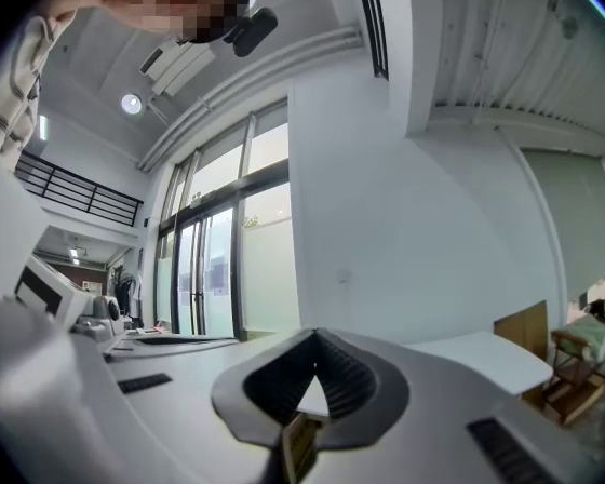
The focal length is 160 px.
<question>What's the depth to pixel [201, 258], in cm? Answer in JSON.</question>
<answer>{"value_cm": 224}</answer>
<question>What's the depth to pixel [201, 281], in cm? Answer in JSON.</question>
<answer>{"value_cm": 215}</answer>
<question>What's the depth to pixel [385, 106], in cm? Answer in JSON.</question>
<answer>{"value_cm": 133}</answer>
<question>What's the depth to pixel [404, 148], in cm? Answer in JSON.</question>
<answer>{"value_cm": 116}</answer>
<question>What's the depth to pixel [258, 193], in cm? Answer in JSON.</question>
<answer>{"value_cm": 213}</answer>
